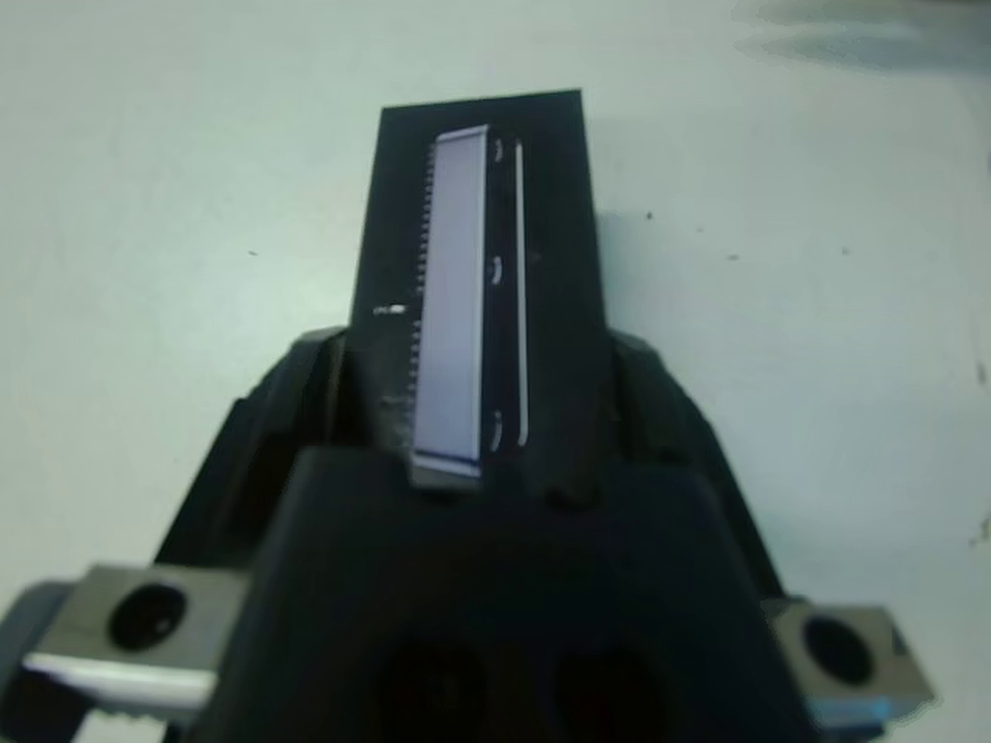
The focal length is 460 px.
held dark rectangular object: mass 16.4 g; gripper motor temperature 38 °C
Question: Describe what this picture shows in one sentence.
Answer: A black gripper with metal blocks on either side holds a dark rectangular object bearing a long pale strip, above a whitish surface with a few dark specks.

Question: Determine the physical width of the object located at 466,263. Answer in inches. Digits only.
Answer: 2.2

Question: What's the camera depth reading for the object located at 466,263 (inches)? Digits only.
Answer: 4.1

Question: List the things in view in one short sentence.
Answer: A black gripper with two silvery metal blocks, a dark rectangular object with a pale strip, and a whitish marked surface.

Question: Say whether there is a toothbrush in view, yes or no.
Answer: No, there isn't.

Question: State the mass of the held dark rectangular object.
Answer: 16.4 g

